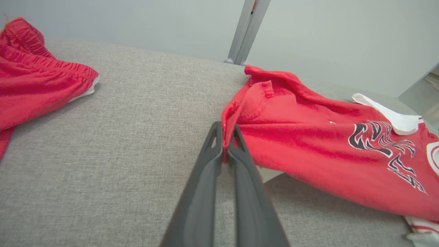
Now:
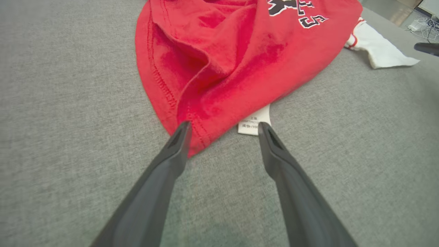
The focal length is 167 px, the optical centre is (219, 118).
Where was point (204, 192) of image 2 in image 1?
out of view
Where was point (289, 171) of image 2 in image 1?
on the gripper
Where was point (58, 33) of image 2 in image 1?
[171, 105]
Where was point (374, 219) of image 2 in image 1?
out of view
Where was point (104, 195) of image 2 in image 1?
out of view
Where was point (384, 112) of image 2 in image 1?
out of view
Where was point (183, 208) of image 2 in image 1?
out of view
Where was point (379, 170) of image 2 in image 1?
out of view
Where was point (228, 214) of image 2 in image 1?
out of view
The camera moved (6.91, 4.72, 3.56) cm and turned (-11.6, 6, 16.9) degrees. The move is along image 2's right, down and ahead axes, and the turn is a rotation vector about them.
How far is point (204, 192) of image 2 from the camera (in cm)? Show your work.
Same point in image 1: out of view, so can't triangulate
Estimated depth ≈ 9.5 cm
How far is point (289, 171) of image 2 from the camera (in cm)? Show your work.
Same point in image 1: it moves with the camera, so can't triangulate
Estimated depth ≈ 7.0 cm
